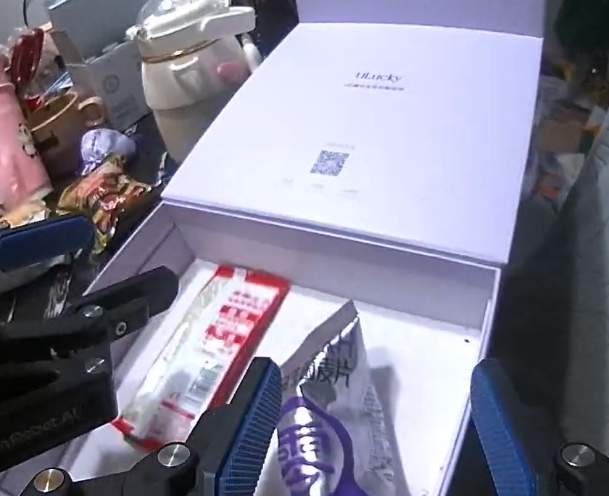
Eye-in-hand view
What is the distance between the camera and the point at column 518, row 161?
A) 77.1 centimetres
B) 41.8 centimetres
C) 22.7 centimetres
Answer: C
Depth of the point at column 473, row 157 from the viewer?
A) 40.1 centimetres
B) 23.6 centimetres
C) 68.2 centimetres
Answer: B
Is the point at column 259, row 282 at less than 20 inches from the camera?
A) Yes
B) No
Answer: A
